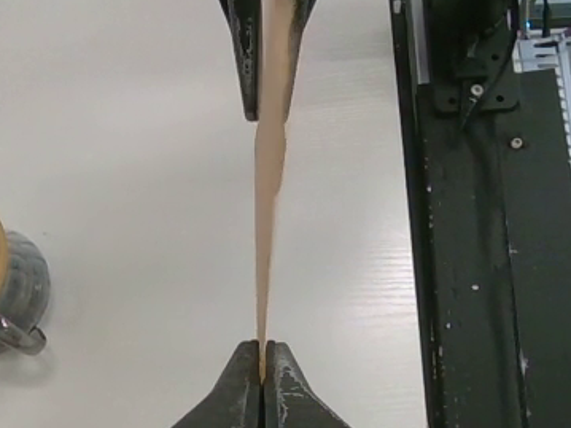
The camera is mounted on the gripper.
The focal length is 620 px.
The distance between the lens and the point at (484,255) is 0.50 m.
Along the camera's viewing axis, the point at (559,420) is 0.45 m out.
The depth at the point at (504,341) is 0.47 m.
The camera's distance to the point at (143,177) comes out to 0.55 m.
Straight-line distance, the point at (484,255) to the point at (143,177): 0.30 m.
